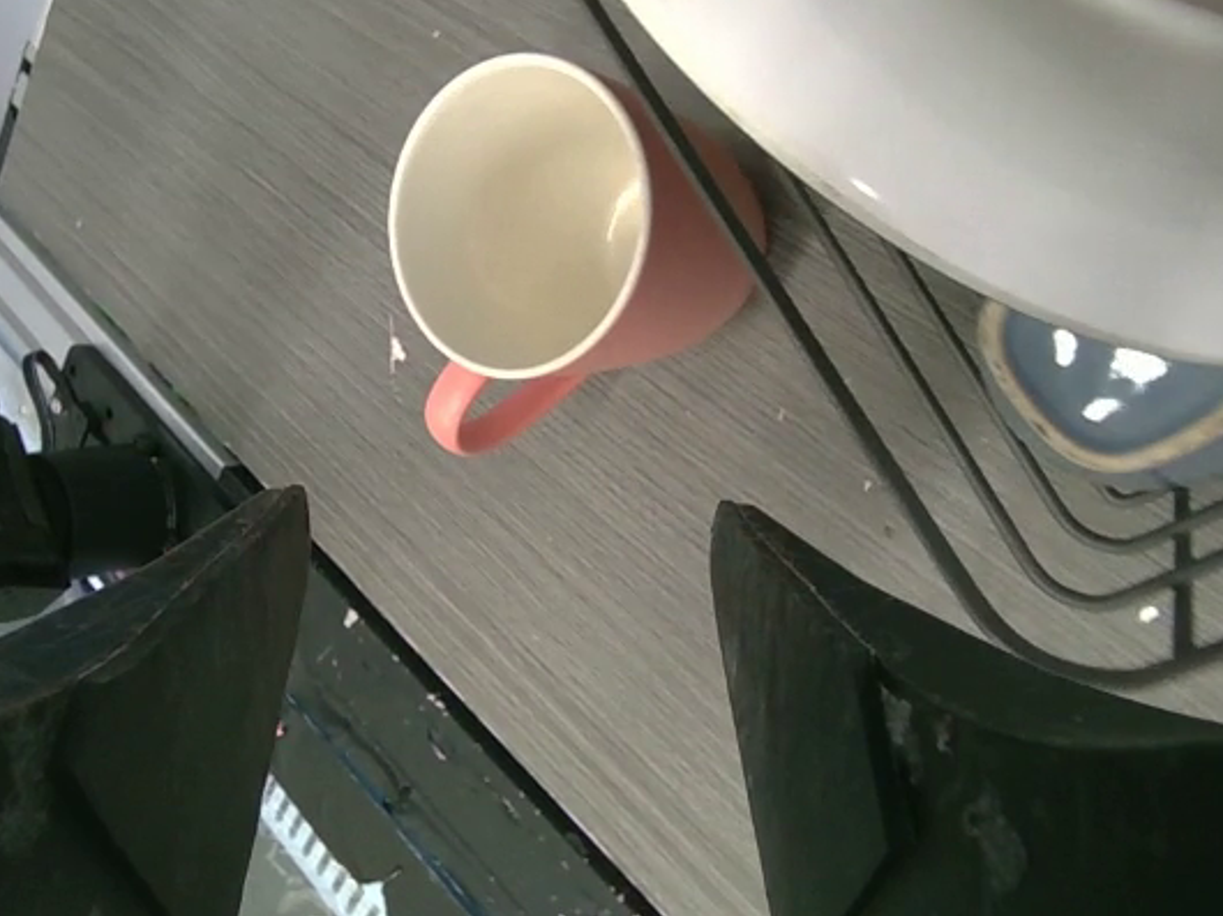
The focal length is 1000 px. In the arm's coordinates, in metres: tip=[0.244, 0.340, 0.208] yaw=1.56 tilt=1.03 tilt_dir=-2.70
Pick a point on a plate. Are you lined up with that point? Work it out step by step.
Plate: at (1037, 100)
Where the gripper would land if lowered straight down: (877, 457)
Gap right in the image ≈ 0.068 m
Gap up in the image ≈ 0.056 m
Image right, in the arm's axes = (cos(yaw), sin(yaw)) = (cos(1.56), sin(1.56)) = (0.011, 1.000)
Image up, in the arm's axes = (-sin(yaw), cos(yaw)) = (-1.000, 0.011)
Move = gap right × image right + gap up × image up = 0.068 × (0.011, 1.000) + 0.056 × (-1.000, 0.011) = (-0.055, 0.069) m
Target = tip + move = (0.244, 0.340) + (-0.055, 0.069) = (0.189, 0.409) m
Length of the move = √((-0.055)² + 0.069²) = 0.088 m
Lined up (within 0.02 m)? 0.088 ≥ 0.02, so no
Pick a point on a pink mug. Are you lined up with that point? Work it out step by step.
Pink mug: at (568, 261)
Where the gripper would land if lowered straight down: (877, 457)
Gap right in the image ≈ -0.082 m
Gap up in the image ≈ 0.060 m
Image right, in the arm's axes = (cos(yaw), sin(yaw)) = (cos(1.56), sin(1.56)) = (0.011, 1.000)
Image up, in the arm's axes = (-sin(yaw), cos(yaw)) = (-1.000, 0.011)
Move = gap right × image right + gap up × image up = -0.082 × (0.011, 1.000) + 0.060 × (-1.000, 0.011) = (-0.061, -0.081) m
Target = tip + move = (0.244, 0.340) + (-0.061, -0.081) = (0.183, 0.259) m
Length of the move = √((-0.061)² + (-0.081)²) = 0.101 m
Lined up (within 0.02 m)? 0.101 ≥ 0.02, so no
